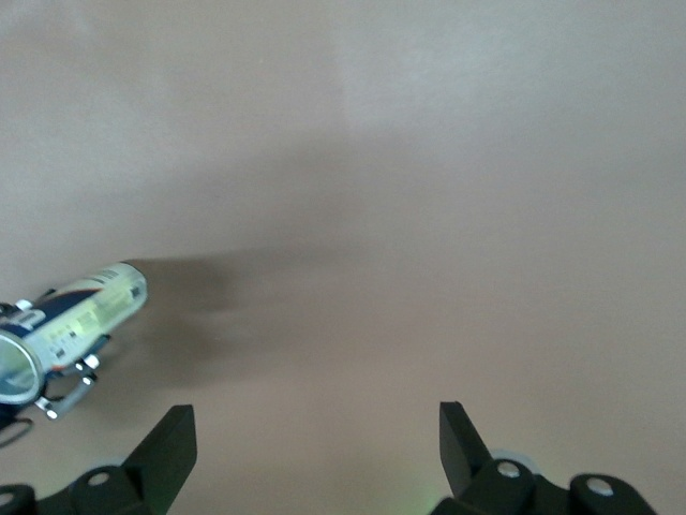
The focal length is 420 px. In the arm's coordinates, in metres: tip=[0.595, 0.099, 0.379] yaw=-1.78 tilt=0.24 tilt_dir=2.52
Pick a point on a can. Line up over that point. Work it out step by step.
Can: pixel (75, 315)
Spot straight below the gripper: (363, 206)
Offset right in the picture ≈ -0.299 m
Offset up in the picture ≈ -0.089 m
Picture right, in the arm's axes = (cos(yaw), sin(yaw)) = (cos(-1.78), sin(-1.78)) = (-0.208, -0.978)
Picture up, in the arm's axes = (-sin(yaw), cos(yaw)) = (0.978, -0.208)
Move = offset right × picture right + offset up × picture up = -0.299 × (-0.208, -0.978) + (-0.089) × (0.978, -0.208) = (-0.025, 0.311) m
Goal = tip + move = (0.595, 0.099) + (-0.025, 0.311) = (0.570, 0.410) m
Distance to move = √((-0.025)² + 0.311²) = 0.312 m
Lined up already (within 0.02 m)? 0.312 ≥ 0.02, so no
